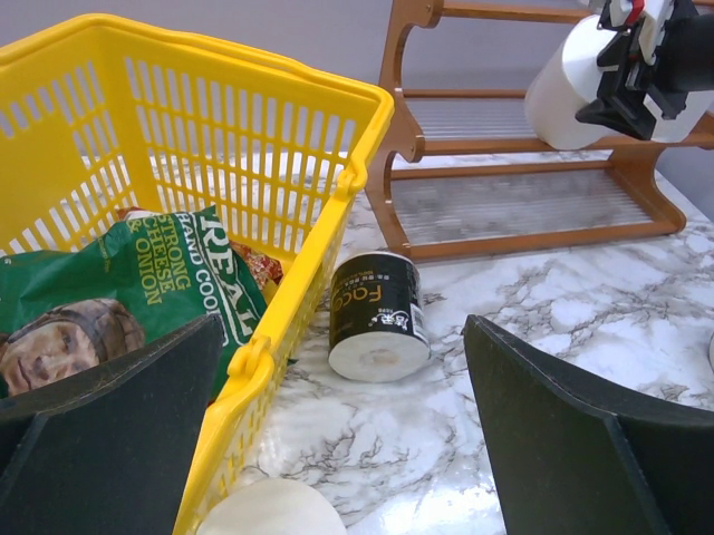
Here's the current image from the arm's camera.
**Question:** i need the depth for the white roll at (276, 506)
Tell me briefly.
**Answer:** It's about 29.3 centimeters away.

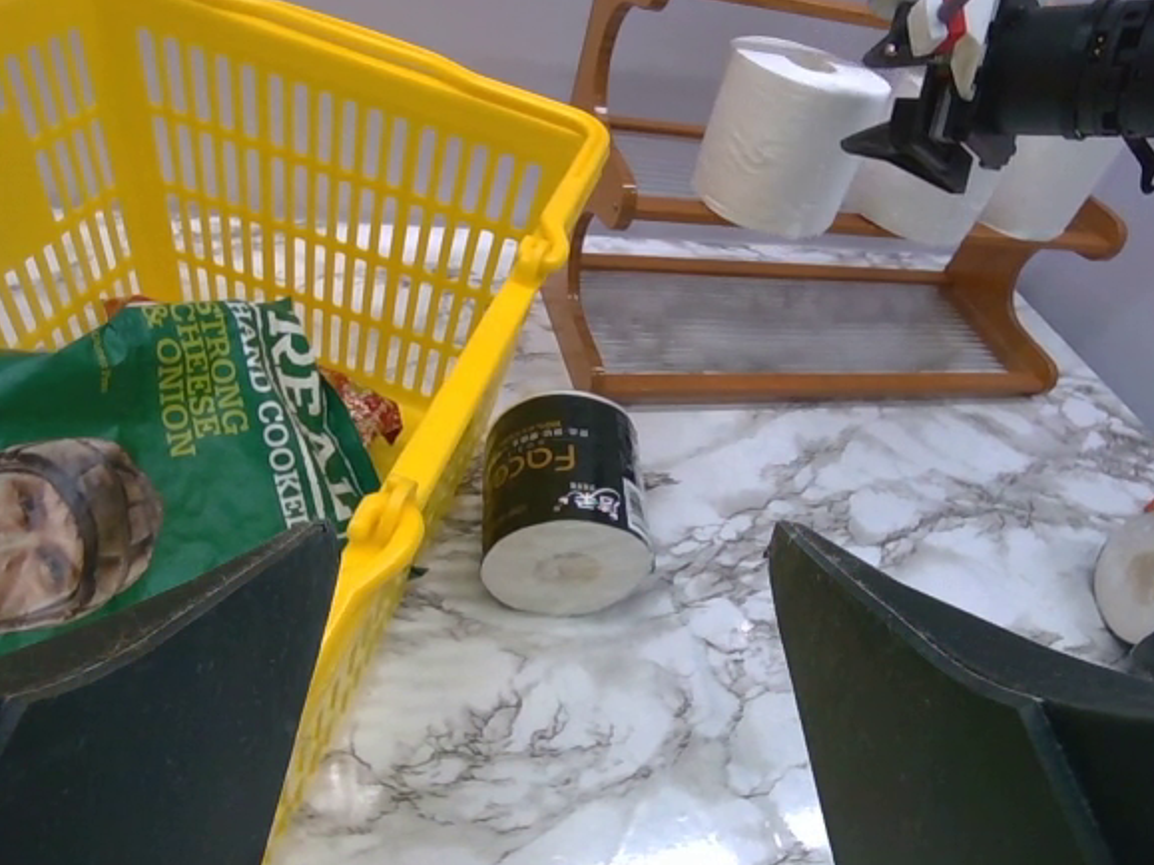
**Question:** i need the depth for the white paper towel roll at (774, 172)
Tell me briefly.
**Answer:** It's about 53.9 centimeters away.

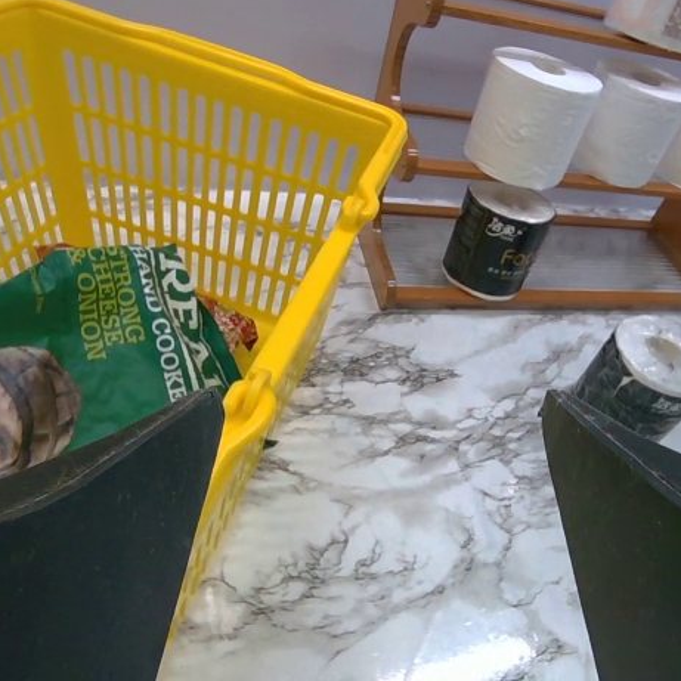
**Question:** i need the depth for the white paper towel roll at (536, 105)
Tell me briefly.
**Answer:** It's about 53.5 centimeters away.

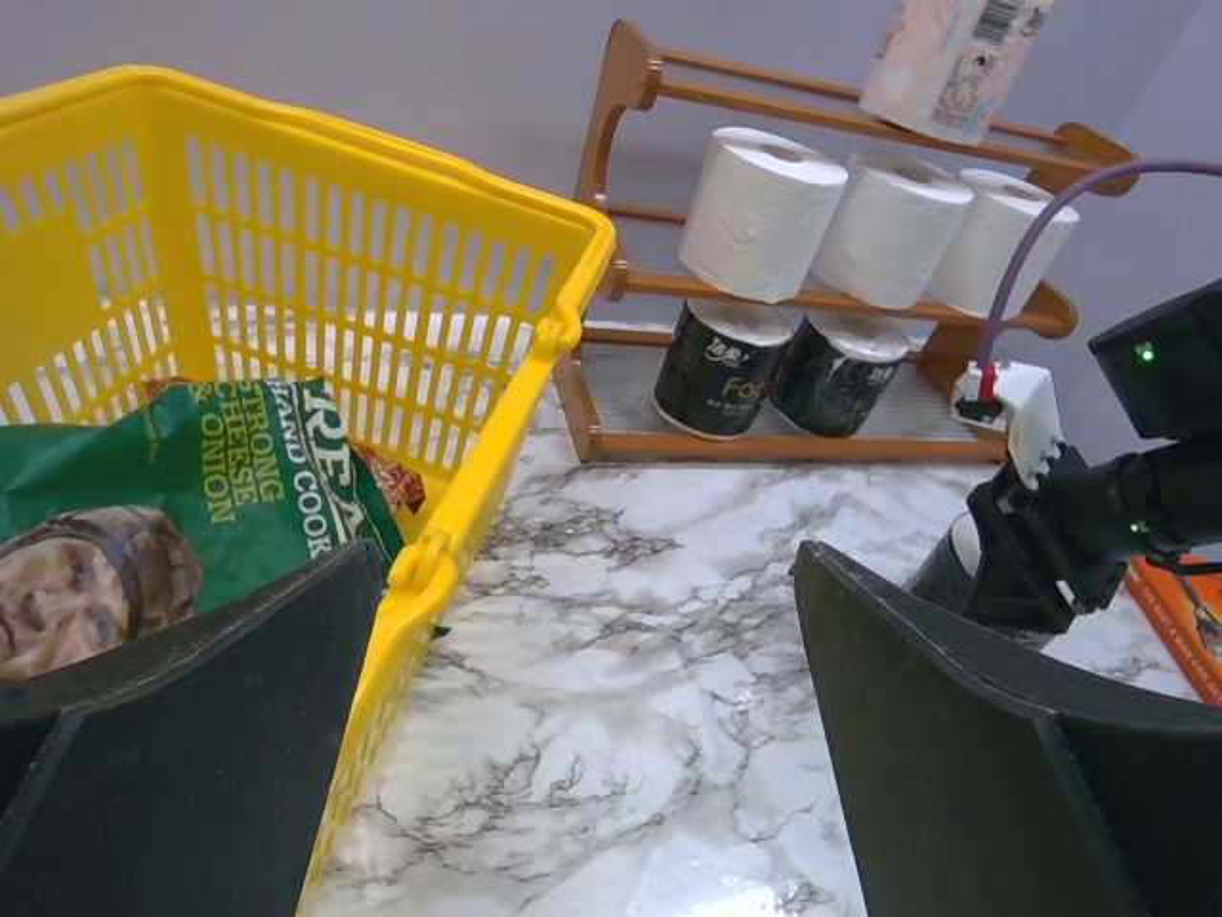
**Question:** i need the depth for the black-wrapped roll at (728, 348)
Tell me briefly.
**Answer:** It's about 62.3 centimeters away.

